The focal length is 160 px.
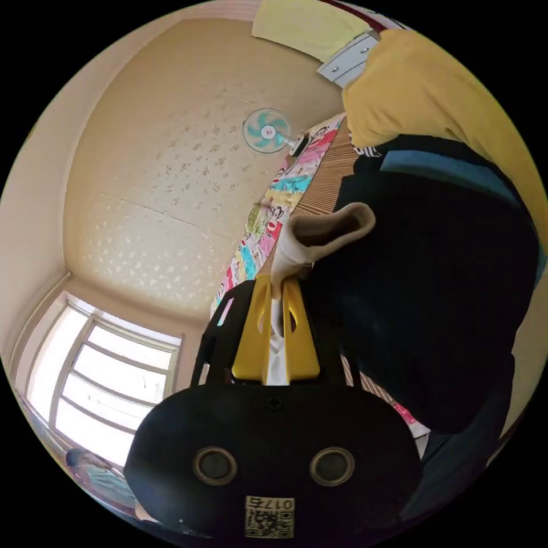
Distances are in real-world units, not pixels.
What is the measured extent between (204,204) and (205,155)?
1.909 feet

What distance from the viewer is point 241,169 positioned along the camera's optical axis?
61.36 inches

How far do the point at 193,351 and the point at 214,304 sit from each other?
819mm

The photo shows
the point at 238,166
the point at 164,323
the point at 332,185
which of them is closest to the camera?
the point at 332,185

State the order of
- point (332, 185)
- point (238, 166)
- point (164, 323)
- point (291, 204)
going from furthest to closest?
point (164, 323) > point (238, 166) > point (291, 204) > point (332, 185)

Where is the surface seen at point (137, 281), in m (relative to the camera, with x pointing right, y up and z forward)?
(-2.056, -0.032, 1.894)

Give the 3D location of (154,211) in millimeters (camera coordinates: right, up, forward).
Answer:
(-1445, 823, 1531)

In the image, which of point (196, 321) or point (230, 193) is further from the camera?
point (196, 321)

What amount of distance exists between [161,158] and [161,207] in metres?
0.596

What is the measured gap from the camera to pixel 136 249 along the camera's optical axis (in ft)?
5.516

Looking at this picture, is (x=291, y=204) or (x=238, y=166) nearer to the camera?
(x=291, y=204)

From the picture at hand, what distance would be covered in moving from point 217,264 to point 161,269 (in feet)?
2.757

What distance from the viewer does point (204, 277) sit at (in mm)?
2157

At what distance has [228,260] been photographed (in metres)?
2.117

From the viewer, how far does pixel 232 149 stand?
55.50 inches

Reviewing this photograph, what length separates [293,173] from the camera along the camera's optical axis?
4.089ft

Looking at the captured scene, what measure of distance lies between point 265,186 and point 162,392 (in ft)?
10.034

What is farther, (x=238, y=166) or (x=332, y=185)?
(x=238, y=166)

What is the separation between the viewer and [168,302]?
221.9cm

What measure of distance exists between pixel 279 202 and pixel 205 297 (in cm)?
176.9

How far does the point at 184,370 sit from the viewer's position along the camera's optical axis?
184.1cm

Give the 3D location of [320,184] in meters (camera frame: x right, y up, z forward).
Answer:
(0.284, 0.569, 0.838)

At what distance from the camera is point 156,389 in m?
1.550
